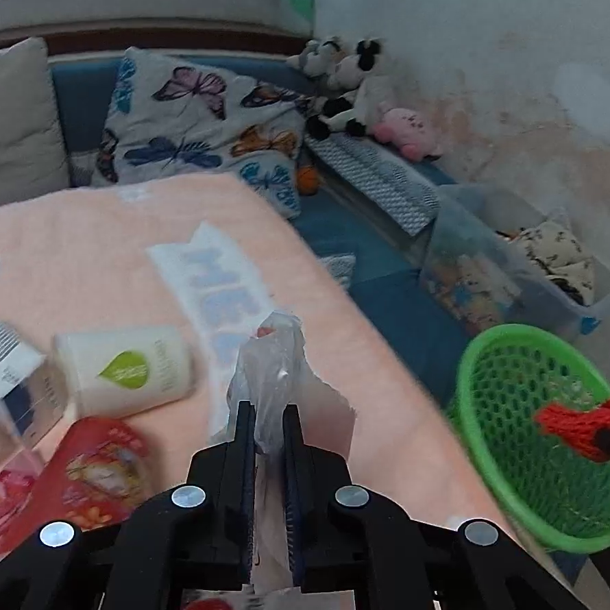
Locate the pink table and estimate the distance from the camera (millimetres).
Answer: (57,255), 401 millimetres
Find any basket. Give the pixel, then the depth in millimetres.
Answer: (503,386), 470 millimetres
